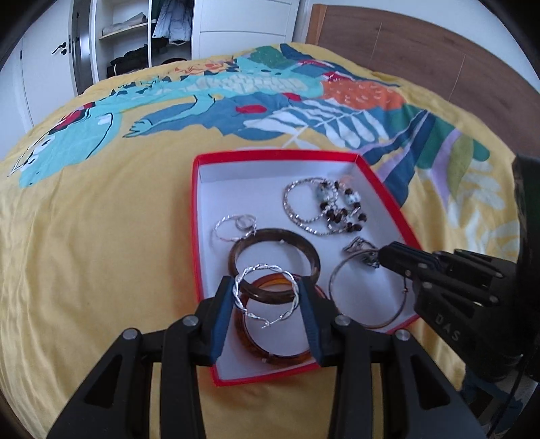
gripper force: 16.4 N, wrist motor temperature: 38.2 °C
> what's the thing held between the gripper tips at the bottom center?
a thin silvery ring or bangle
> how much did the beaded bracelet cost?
can't tell from the photo
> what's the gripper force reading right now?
the gripper force reads 16.4 N.
> Who's closer to the camera, the surface at (186, 163) or the red box seen at (196, 216)?
The red box seen at (196, 216)
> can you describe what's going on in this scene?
a black two-fingered gripper is holding a thin silvery ring over a square tray with a red rim and a white inside. the tray holds several bracelets and bangles, and it sits on a yellowish patterned cloth. there's some white furniture and a brown panel in the background.
